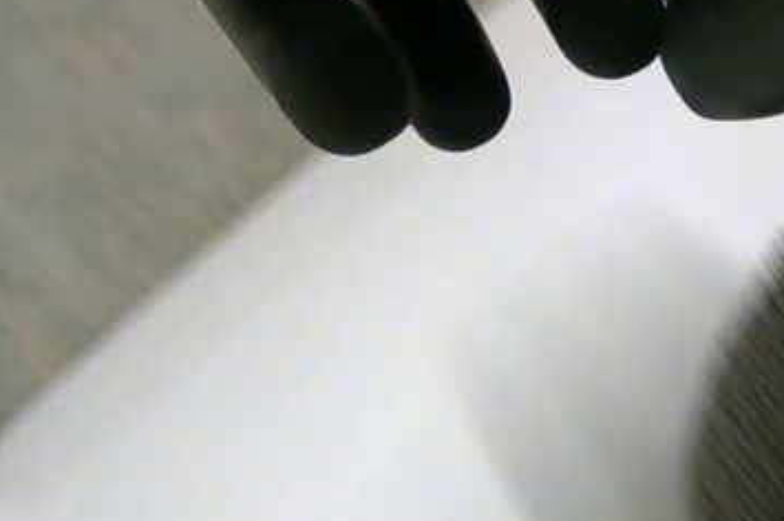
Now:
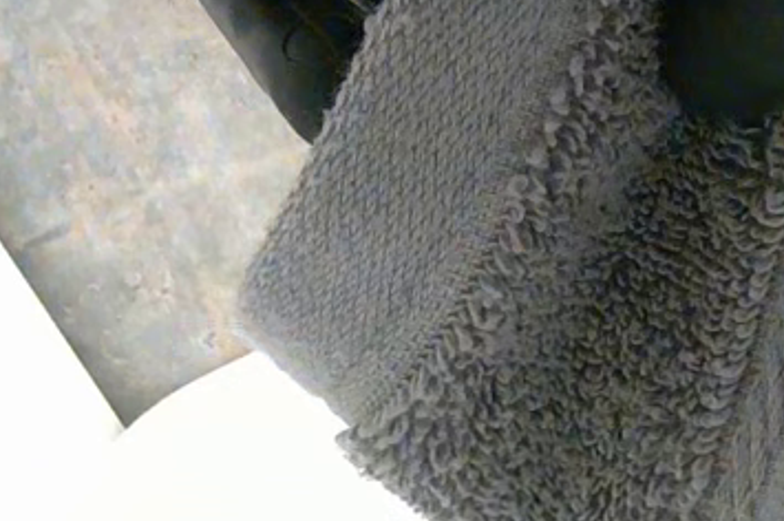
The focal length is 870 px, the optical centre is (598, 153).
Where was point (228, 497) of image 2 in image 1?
[91, 510]
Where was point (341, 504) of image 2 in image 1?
[202, 480]
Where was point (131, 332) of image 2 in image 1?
out of view
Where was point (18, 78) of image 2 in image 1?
out of view
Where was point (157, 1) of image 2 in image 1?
out of view
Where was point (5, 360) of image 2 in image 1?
out of view
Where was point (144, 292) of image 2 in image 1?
out of view
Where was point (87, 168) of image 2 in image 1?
out of view
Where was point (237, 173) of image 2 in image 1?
out of view
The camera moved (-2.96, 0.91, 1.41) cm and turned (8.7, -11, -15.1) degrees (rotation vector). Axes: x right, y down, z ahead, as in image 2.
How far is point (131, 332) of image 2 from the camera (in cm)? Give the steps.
In image 1: out of view, so can't triangulate
Depth by eye ~ 60.3 cm
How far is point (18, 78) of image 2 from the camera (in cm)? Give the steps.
In image 1: out of view, so can't triangulate
Depth by eye ~ 56.0 cm
